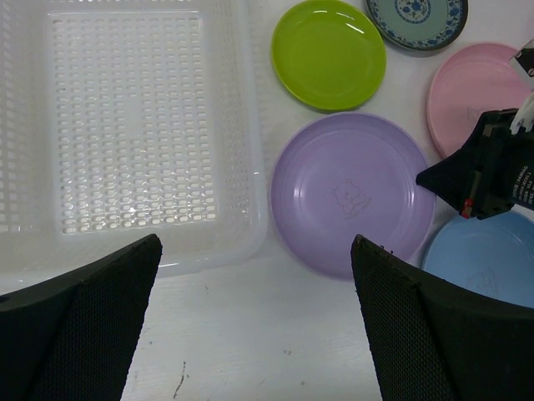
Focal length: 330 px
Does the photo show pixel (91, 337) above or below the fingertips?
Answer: Pixel (91, 337) appears below the fingertips in the photo.
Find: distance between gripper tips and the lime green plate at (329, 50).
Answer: My estimate: 0.362 m.
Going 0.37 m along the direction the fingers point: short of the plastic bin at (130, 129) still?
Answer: no
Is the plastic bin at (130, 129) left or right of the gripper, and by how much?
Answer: Around 0.155 m to the left.
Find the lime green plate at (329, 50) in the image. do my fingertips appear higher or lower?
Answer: In the image, the fingertips appear lower than the lime green plate at (329, 50).
